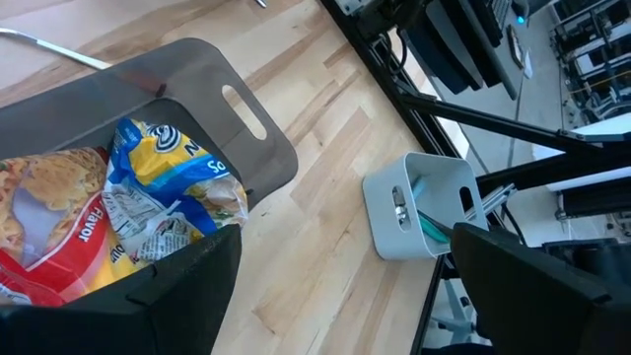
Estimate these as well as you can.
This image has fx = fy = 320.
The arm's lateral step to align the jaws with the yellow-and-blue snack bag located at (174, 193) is 9.5 cm to the left.
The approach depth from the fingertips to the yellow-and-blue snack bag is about 7.6 cm.
